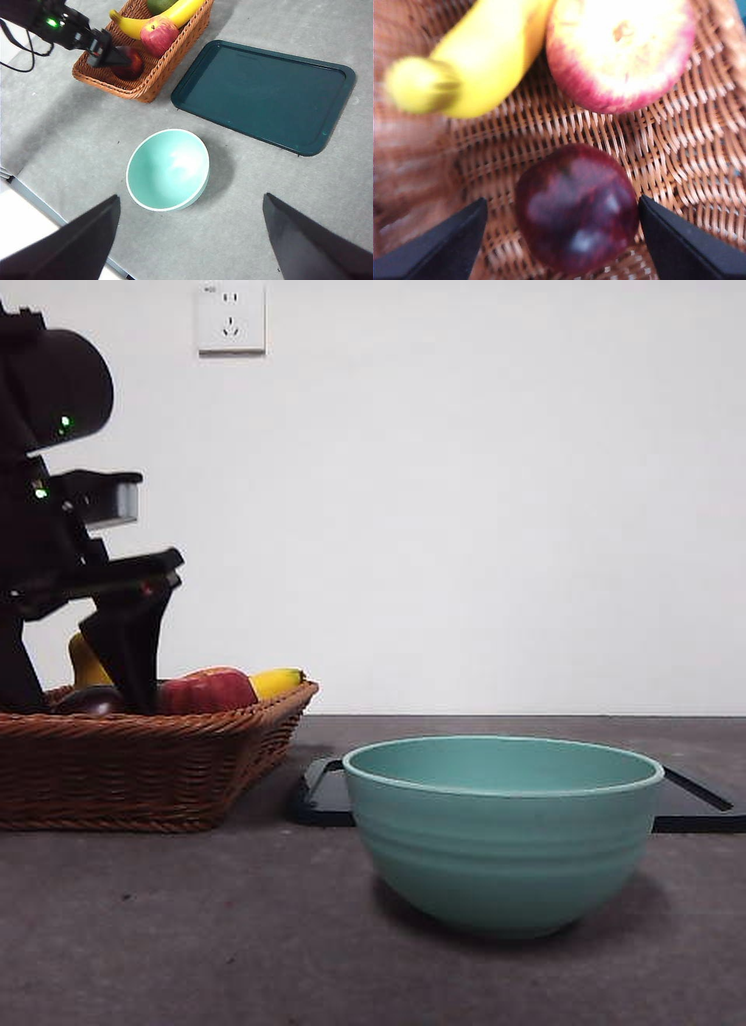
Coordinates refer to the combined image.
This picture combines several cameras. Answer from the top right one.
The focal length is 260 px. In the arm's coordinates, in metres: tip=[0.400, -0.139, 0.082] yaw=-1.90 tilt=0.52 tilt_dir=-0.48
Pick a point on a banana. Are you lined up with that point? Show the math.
Banana: pixel (466, 65)
Spot straight below the gripper: (565, 203)
Gap right in the picture ≈ -0.040 m
Gap up in the picture ≈ 0.054 m
Picture right, in the arm's axes = (cos(yaw), sin(yaw)) = (cos(-1.90), sin(-1.90)) = (-0.323, -0.946)
Picture up, in the arm's axes = (-sin(yaw), cos(yaw)) = (0.946, -0.323)
Move = gap right * picture right + gap up * picture up = -0.040 * (-0.323, -0.946) + 0.054 * (0.946, -0.323) = (0.064, 0.020) m
New position = tip + move = (0.400, -0.139) + (0.064, 0.020) = (0.464, -0.119) m
Distance to move = sqrt(0.064^2 + 0.020^2) = 0.067 m
Lined up (within 0.02 m)? 0.067 >= 0.02, so no
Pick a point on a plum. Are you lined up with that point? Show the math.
Plum: pixel (577, 208)
Spot straight below the gripper: (565, 203)
Gap right in the picture ≈ 0.003 m
Gap up in the picture ≈ -0.001 m
Picture right, in the arm's axes = (cos(yaw), sin(yaw)) = (cos(-1.90), sin(-1.90)) = (-0.323, -0.946)
Picture up, in the arm's axes = (-sin(yaw), cos(yaw)) = (0.946, -0.323)
Move = gap right * picture right + gap up * picture up = 0.003 * (-0.323, -0.946) + (-0.001) * (0.946, -0.323) = (-0.002, -0.003) m
New position = tip + move = (0.400, -0.139) + (-0.002, -0.003) = (0.398, -0.142) m
Distance to move = sqrt((-0.002)^2 + (-0.003)^2) = 0.004 m
Lined up (within 0.02 m)? 0.004 < 0.02, so yes
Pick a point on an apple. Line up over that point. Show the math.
Apple: pixel (621, 53)
Spot straight below the gripper: (565, 203)
Gap right in the picture ≈ 0.022 m
Gap up in the picture ≈ 0.065 m
Picture right, in the arm's axes = (cos(yaw), sin(yaw)) = (cos(-1.90), sin(-1.90)) = (-0.323, -0.946)
Picture up, in the arm's axes = (-sin(yaw), cos(yaw)) = (0.946, -0.323)
Move = gap right * picture right + gap up * picture up = 0.022 * (-0.323, -0.946) + 0.065 * (0.946, -0.323) = (0.054, -0.042) m
New position = tip + move = (0.400, -0.139) + (0.054, -0.042) = (0.454, -0.181) m
Distance to move = sqrt(0.054^2 + (-0.042)^2) = 0.068 m
Lined up before moving (within 0.02 m)? 0.068 >= 0.02, so no
